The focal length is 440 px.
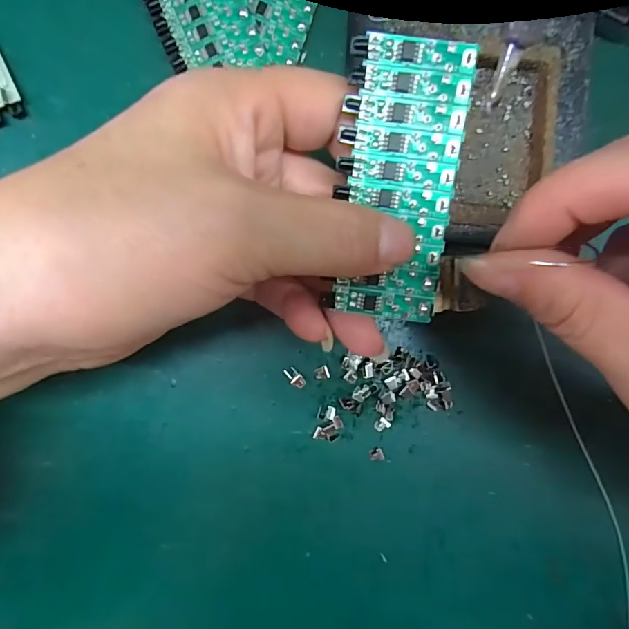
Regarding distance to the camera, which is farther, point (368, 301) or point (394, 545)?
point (394, 545)

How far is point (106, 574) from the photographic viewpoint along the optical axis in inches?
6.86

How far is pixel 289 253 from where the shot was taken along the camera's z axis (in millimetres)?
104

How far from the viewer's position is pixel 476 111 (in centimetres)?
18.8

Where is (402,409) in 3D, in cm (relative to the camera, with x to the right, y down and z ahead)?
(3.8, 4.1, 18.9)

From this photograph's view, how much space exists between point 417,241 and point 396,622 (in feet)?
0.538

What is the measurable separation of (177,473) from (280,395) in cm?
5.3

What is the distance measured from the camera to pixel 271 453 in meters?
0.184

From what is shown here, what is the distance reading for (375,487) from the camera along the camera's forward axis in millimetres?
188

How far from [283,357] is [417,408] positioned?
0.204 ft

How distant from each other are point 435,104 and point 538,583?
20.4 cm

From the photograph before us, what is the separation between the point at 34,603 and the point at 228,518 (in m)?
0.077

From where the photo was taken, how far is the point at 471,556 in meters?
0.192

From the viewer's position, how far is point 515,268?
4.53 inches

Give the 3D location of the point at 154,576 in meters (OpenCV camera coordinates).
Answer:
(-0.065, 0.106, 0.177)

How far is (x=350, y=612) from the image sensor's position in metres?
0.187

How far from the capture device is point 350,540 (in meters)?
0.187

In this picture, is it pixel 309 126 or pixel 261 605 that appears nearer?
pixel 309 126

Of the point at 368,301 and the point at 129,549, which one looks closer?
the point at 368,301

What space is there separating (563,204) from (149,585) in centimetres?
19.8

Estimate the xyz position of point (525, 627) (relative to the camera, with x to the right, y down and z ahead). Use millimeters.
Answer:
(94, 139, 194)
